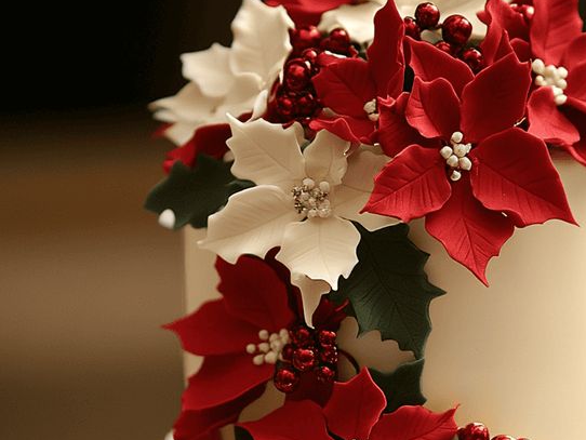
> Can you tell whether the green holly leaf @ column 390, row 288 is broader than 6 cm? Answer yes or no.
no
